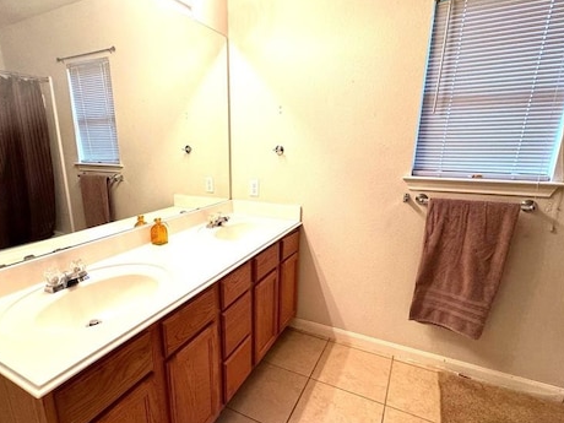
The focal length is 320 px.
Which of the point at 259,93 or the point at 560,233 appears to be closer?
the point at 560,233

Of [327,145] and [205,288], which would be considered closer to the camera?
[205,288]

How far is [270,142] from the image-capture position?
6.73 feet

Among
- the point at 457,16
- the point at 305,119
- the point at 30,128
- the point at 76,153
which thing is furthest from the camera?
the point at 305,119

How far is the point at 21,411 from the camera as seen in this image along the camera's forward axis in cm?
69

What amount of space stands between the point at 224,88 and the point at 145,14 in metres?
0.63

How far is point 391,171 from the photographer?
182cm

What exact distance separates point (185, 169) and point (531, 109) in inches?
68.3

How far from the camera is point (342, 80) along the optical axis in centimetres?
183

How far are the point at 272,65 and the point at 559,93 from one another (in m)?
1.35

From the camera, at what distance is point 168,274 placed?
118 centimetres

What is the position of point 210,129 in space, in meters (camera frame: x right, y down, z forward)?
(-0.47, -0.52, 2.04)

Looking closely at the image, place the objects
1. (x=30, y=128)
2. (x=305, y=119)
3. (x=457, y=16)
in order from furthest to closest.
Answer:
(x=305, y=119)
(x=457, y=16)
(x=30, y=128)

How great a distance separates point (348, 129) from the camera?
73.4 inches

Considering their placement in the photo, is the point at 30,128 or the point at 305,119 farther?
the point at 305,119

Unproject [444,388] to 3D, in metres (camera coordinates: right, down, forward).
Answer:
(0.88, 0.98, 1.81)

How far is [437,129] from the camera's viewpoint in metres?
1.76

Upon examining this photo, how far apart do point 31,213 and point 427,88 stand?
6.11 feet

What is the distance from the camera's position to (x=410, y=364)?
1984 millimetres

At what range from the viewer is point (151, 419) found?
928mm

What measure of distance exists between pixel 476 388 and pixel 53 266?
86.3 inches

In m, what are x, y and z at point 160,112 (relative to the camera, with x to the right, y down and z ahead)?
(-0.68, -0.54, 1.72)

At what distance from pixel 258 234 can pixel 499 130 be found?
4.14ft
